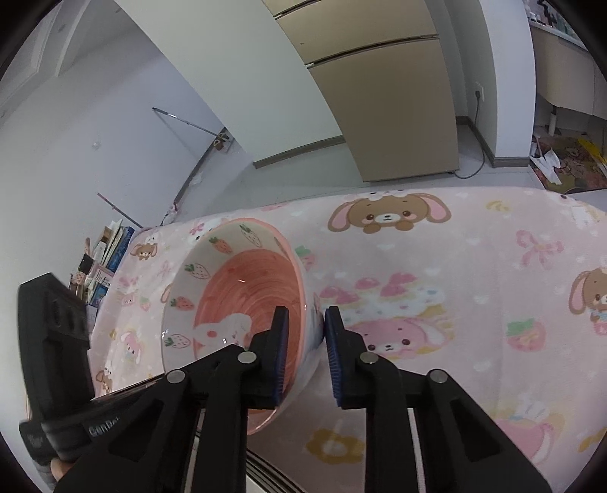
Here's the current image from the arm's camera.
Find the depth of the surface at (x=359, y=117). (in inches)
32.5 inches, roughly.
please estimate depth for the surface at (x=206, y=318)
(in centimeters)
Around 16.2 centimeters.
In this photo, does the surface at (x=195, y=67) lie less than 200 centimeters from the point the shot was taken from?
yes
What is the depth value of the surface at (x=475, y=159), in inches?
Depth: 36.5 inches.
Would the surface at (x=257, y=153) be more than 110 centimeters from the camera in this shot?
yes
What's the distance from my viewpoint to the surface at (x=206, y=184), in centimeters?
Roughly 225.6 centimeters from the viewpoint.
